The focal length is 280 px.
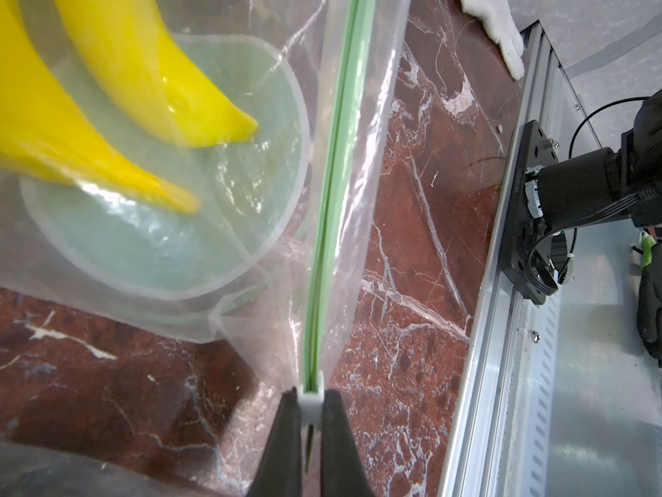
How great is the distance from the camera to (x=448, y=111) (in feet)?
0.837

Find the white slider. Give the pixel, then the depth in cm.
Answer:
[311, 398], 8.6 cm

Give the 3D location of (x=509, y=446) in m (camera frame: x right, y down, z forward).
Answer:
(0.139, 0.145, 0.230)

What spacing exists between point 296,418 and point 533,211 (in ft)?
1.001

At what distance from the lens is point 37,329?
0.084m

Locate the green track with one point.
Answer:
[335, 193]

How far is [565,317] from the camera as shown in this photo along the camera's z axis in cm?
32.8

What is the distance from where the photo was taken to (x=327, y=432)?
0.246 ft

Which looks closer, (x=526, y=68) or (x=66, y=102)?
(x=66, y=102)

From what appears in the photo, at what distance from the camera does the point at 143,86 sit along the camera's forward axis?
0.089m

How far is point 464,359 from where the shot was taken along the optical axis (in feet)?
0.704

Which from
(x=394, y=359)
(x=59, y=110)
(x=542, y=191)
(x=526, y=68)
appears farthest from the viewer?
(x=526, y=68)

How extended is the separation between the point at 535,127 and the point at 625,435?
38.1 cm

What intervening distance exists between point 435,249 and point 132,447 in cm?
20.2

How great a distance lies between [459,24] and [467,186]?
0.169 meters

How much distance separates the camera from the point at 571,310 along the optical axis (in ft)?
1.124

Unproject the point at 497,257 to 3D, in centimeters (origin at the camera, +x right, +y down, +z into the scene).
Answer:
(15.0, 0.8, 26.5)

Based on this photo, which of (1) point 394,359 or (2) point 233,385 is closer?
(2) point 233,385

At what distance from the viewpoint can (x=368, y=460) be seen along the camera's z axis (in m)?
0.152
